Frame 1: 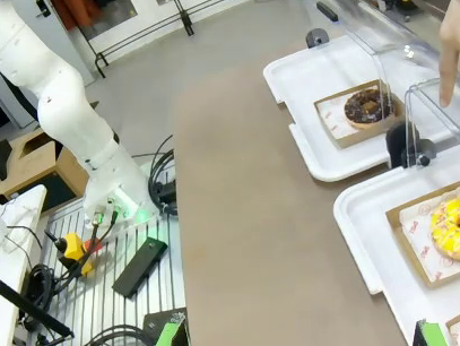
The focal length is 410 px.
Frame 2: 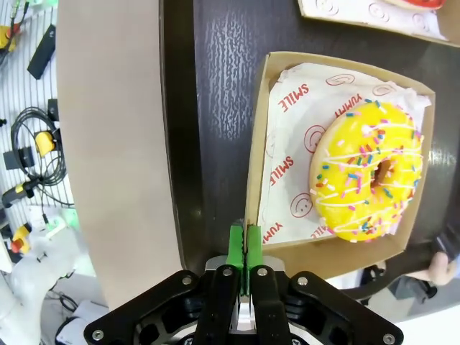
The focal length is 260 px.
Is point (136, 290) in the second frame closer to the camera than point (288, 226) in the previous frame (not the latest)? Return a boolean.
True

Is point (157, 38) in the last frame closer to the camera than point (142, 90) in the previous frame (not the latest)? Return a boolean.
True

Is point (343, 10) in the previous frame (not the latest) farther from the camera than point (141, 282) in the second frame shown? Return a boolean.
True

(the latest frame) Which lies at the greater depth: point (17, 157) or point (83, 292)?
Point (83, 292).

